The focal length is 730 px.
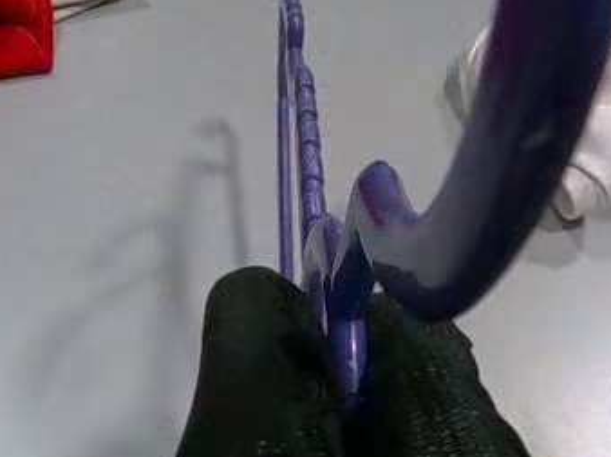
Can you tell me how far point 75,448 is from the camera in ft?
0.63

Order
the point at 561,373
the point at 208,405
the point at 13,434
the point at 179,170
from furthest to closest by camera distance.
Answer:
the point at 179,170, the point at 561,373, the point at 13,434, the point at 208,405

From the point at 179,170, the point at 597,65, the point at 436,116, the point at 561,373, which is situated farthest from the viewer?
the point at 436,116

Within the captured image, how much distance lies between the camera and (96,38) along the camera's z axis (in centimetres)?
39.0

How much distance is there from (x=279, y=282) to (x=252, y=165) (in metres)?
0.22

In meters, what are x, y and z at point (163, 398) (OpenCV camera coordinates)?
(-0.040, 0.048, 0.207)

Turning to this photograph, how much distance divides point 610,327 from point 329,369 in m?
0.20

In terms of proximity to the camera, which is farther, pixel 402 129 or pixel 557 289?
pixel 402 129

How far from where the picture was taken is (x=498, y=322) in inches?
9.70

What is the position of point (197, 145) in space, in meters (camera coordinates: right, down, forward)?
(-0.046, -0.035, 0.316)

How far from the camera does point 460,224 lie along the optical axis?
0.176ft

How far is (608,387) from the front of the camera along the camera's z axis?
0.751 ft

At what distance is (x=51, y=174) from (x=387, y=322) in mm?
239

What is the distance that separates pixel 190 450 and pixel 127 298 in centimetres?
17.9

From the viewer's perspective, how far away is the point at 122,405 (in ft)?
0.67

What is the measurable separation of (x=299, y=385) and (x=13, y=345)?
173 millimetres

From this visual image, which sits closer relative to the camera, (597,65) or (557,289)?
(597,65)

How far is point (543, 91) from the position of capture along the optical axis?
0.04 meters

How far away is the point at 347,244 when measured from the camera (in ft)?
0.24

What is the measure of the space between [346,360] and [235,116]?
270mm

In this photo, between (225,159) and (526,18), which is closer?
(526,18)

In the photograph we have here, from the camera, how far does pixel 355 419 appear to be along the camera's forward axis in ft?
0.24

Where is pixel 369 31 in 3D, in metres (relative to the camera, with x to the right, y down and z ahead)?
(0.036, -0.112, 0.427)
